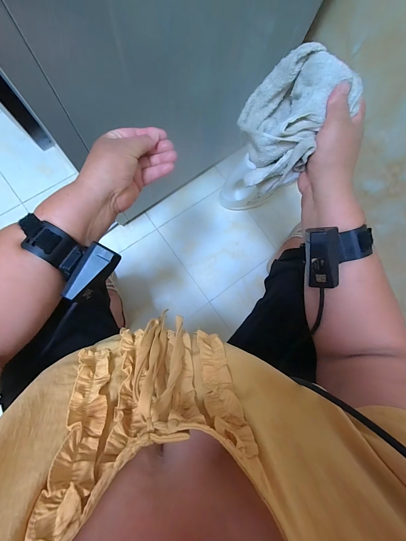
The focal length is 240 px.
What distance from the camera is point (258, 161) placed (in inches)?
12.62

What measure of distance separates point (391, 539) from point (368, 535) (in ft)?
0.033

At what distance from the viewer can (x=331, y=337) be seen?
0.309m

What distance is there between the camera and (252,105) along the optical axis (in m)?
0.349

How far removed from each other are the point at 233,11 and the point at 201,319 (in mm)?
864

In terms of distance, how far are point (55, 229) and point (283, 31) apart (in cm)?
65.0

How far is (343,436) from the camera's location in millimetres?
181

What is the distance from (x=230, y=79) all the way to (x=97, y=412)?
2.938ft

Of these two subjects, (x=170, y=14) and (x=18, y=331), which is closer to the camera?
(x=18, y=331)

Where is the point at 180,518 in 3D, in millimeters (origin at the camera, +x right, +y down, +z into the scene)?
(-14, 152, 149)

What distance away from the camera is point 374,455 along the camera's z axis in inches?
6.41

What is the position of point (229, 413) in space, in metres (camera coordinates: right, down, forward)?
(0.022, 0.119, 0.201)

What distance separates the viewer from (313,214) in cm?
31.0

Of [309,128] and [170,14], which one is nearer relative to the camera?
[309,128]

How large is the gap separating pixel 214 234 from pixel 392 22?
2.026ft

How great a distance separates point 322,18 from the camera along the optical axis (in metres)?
0.541

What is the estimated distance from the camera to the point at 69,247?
0.881 feet

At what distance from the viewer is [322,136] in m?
0.277

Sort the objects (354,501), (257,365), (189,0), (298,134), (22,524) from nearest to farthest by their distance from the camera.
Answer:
(22,524), (354,501), (257,365), (298,134), (189,0)

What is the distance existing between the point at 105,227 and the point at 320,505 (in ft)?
1.035

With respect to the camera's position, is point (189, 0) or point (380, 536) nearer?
point (380, 536)

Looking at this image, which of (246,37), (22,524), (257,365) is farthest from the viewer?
(246,37)

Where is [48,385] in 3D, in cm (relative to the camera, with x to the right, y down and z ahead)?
(-12.4, 9.2, 19.4)
